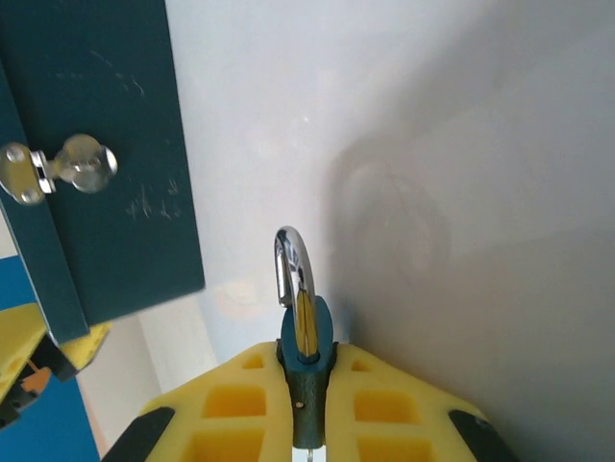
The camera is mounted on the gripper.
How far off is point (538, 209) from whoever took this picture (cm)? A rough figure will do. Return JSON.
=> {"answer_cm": 5}
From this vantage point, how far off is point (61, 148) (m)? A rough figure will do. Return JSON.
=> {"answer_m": 0.14}
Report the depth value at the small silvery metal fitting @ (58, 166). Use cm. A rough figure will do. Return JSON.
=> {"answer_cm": 14}
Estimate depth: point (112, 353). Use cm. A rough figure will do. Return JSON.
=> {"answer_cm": 72}
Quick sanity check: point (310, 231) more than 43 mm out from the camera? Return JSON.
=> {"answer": true}
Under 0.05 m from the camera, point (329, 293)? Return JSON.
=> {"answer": false}
